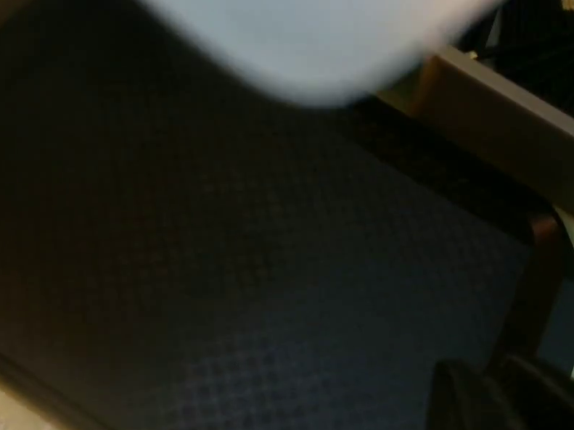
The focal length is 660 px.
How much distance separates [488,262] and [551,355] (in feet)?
0.232

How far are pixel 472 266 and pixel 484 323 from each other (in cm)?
3.7

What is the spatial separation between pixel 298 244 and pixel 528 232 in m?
0.155

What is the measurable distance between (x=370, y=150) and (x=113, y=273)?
19.1 centimetres

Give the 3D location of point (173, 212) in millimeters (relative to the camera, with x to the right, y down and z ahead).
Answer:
(-70, -2, 402)

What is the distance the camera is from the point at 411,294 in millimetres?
405

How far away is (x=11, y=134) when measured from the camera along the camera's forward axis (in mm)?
406

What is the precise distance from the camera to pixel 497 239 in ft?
1.432

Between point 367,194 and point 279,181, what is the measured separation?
59 mm

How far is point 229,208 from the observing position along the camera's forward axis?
0.410 metres

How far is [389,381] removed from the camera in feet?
1.228

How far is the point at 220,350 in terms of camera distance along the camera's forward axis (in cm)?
36.6

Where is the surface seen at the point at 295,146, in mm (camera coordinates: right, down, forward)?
(6, -46, 444)

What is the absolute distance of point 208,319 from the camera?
1.222 ft

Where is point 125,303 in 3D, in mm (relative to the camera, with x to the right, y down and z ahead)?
(-91, 50, 367)

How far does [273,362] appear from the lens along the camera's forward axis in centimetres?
36.8

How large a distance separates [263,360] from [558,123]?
0.213 m

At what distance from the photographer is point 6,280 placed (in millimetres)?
362
